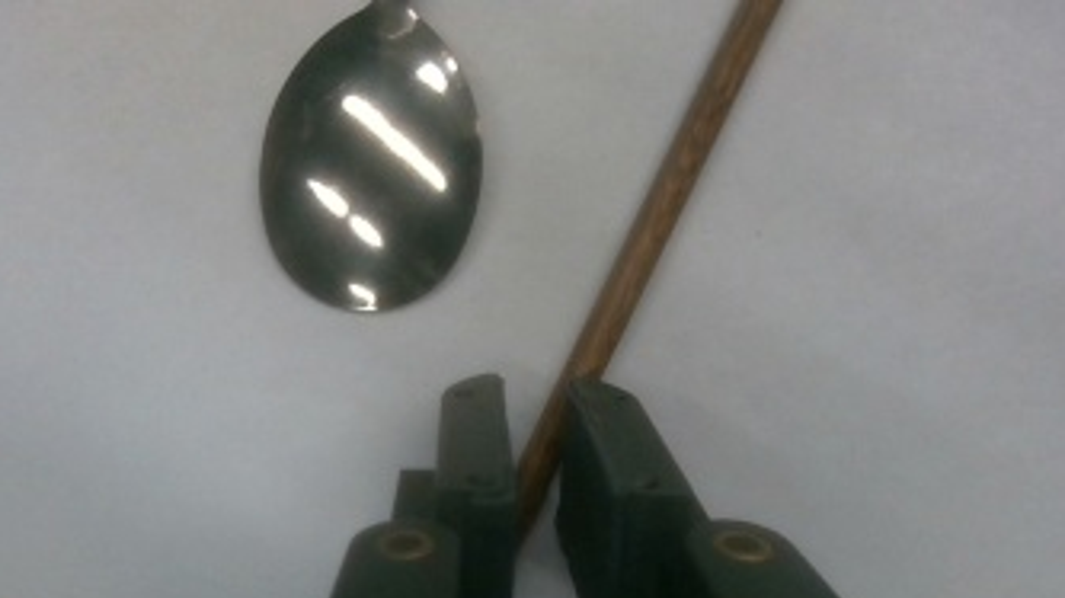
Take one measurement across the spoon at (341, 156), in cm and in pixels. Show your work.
True span ≈ 3.7 cm
Opposite edges: (263, 156), (481, 156)
Apparent span = 481 - 263 = 218 px
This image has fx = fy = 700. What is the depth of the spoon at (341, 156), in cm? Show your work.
Distance from the camera = focal length · true span / apparent span = 700 · 3.7 / 218 = 11.9 cm
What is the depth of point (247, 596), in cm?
10.7
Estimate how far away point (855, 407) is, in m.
0.115
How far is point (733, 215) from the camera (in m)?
0.121
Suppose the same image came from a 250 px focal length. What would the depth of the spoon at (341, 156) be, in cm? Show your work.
Distance from the camera = focal length · true span / apparent span = 250 · 3.7 / 218 = 4.2 cm
